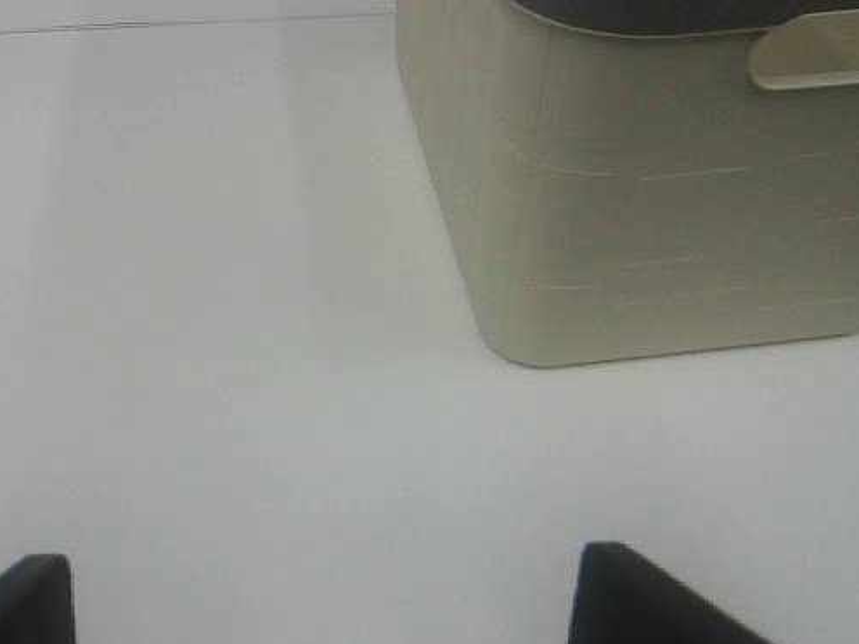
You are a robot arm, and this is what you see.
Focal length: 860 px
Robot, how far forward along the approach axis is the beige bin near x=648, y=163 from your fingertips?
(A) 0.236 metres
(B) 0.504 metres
(A)
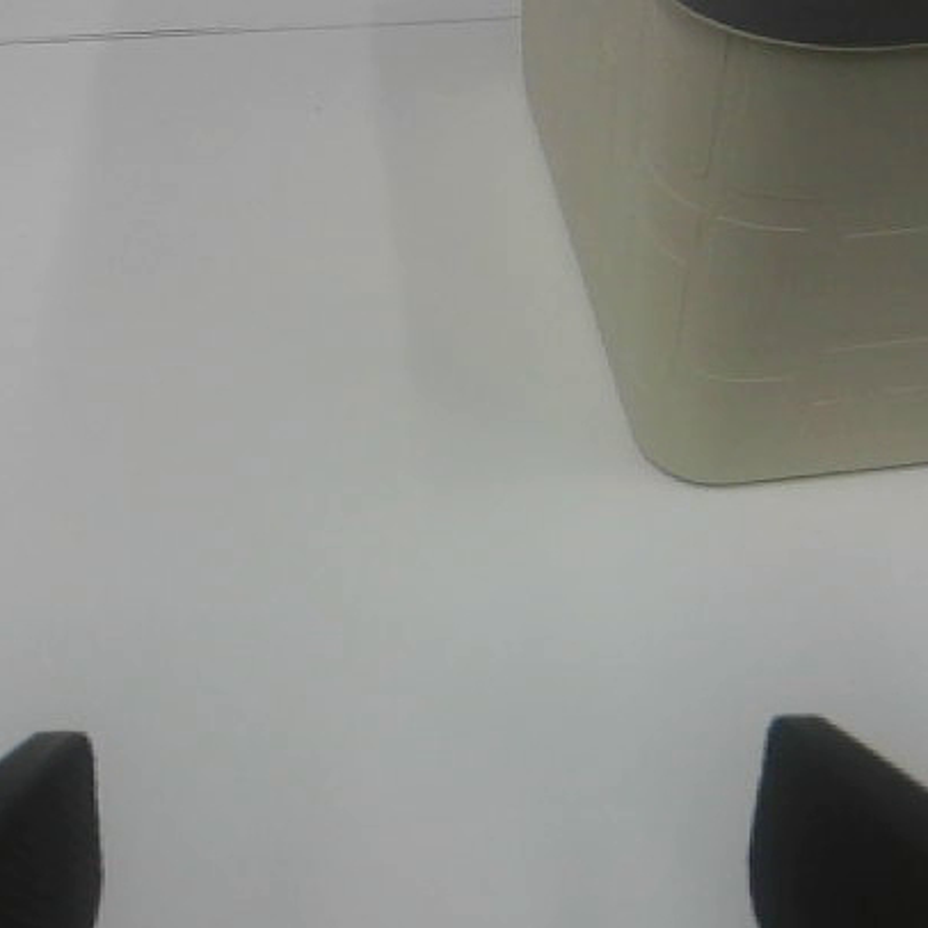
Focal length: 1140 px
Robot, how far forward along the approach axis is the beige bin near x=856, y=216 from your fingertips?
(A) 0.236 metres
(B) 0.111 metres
(A)
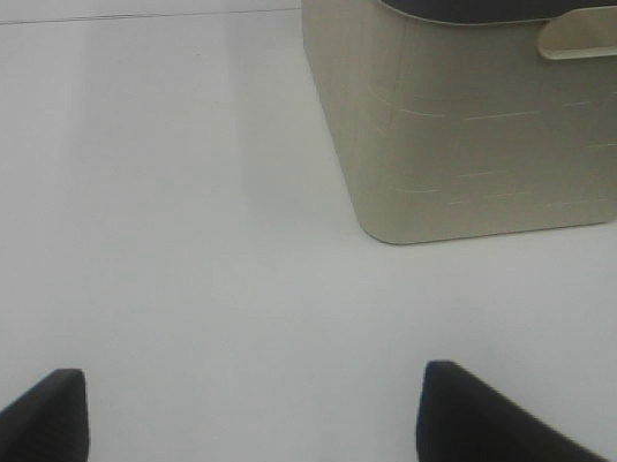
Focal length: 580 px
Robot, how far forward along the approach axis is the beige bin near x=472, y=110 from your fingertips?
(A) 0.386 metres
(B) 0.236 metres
(B)
